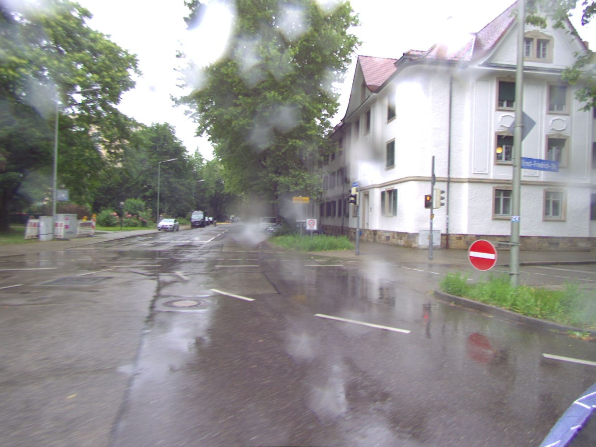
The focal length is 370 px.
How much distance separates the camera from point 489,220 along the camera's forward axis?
2096 centimetres

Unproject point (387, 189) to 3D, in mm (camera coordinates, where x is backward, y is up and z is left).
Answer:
(-24230, 2170, -5801)

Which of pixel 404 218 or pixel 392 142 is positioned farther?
pixel 392 142

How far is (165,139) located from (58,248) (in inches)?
1945

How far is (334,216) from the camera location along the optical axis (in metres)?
38.9

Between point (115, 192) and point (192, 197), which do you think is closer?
point (115, 192)

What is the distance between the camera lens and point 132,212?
54149 mm

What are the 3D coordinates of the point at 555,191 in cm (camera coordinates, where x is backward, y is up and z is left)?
(-2165, 179, -1484)

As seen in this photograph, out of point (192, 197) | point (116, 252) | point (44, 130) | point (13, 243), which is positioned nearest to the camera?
point (116, 252)

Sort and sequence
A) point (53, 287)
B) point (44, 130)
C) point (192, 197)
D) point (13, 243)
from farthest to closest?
point (192, 197) > point (44, 130) > point (13, 243) > point (53, 287)

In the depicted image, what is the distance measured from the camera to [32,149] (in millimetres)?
21099

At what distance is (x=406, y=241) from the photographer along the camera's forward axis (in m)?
21.0

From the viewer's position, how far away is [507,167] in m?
20.9

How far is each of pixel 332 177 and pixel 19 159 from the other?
27.4m

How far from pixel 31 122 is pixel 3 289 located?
19.3 metres

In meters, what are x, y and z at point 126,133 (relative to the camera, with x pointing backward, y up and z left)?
(-27.61, 6.55, 13.02)

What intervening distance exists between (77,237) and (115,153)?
9.32 metres

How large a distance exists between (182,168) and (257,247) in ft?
179

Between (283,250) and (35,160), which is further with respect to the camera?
(35,160)

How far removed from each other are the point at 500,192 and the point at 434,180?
14.0 feet

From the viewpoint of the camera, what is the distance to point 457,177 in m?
20.8

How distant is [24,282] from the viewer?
27.1ft

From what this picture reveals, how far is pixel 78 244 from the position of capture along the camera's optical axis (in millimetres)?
20184
